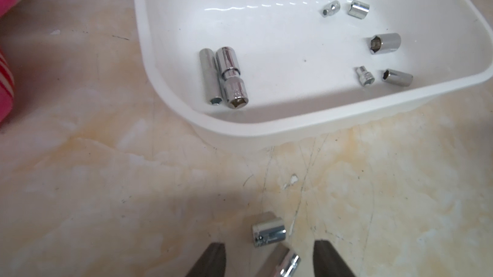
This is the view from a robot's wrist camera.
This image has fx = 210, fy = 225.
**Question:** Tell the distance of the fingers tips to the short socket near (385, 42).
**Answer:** Something like 21.4 cm.

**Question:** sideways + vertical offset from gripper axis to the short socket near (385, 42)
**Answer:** It's 11.9 cm to the right and 7.3 cm up in the gripper's frame.

